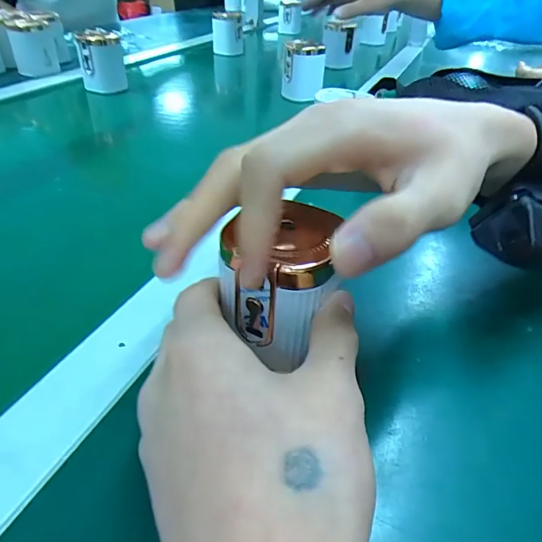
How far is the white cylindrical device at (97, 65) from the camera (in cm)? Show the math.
Edge pixels: (95, 28), (109, 94)
Physical span ≈ 9.7 cm
Span in pixels = √((109 − 95)² + (94 − 28)²) = 67 px
Focal length ≈ 430 px
Depth = focal length × physical span / span in pixels = 430 × 9.7 / 67 = 62.3 cm
